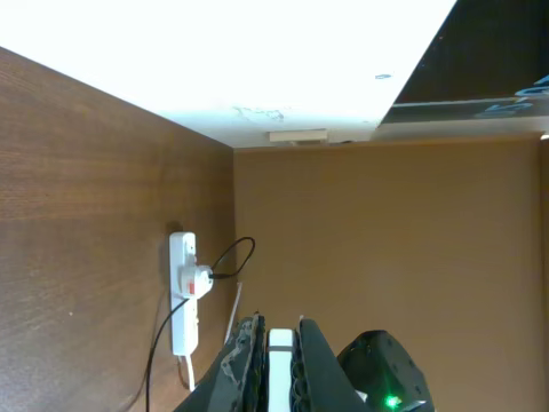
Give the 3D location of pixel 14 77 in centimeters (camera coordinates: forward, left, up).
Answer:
(33.0, 22.9, 11.3)

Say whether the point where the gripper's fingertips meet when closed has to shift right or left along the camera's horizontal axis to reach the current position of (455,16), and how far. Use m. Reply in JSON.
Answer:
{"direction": "right", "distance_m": 0.189}

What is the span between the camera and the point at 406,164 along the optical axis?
92.2cm

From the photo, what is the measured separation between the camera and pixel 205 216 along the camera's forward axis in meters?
0.793

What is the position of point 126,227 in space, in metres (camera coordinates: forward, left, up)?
(0.498, 0.196, -0.028)

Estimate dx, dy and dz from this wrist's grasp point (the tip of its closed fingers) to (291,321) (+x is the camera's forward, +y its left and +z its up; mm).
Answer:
(904, -43, -275)

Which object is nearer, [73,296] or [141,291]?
[73,296]

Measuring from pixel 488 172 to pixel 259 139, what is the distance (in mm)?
561

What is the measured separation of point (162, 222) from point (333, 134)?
1.356ft

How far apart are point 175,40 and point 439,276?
32.61 inches

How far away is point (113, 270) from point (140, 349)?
0.134 meters

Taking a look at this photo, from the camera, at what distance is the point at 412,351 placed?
3.024ft

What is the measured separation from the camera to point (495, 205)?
878 millimetres

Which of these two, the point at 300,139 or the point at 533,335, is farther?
the point at 533,335

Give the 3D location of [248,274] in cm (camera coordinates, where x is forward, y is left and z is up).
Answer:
(102.4, 7.0, -18.7)

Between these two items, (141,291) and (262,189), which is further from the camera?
(262,189)

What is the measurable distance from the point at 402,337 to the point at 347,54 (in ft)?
2.596

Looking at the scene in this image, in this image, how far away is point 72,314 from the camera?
39.6 centimetres

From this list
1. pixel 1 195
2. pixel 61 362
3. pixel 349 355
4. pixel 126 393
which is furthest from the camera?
pixel 126 393

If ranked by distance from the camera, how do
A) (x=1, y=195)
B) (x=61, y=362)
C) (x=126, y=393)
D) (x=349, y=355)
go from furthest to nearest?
(x=126, y=393) > (x=61, y=362) > (x=1, y=195) > (x=349, y=355)

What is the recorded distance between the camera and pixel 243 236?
102.5 centimetres

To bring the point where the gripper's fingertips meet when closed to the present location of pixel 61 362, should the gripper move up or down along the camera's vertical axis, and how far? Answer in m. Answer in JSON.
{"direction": "down", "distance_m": 0.123}

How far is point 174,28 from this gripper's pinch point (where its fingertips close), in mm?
276

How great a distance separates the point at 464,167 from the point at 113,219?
0.799 metres

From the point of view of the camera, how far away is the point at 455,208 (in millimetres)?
897

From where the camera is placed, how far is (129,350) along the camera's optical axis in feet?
1.634

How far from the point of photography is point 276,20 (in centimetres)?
28.3
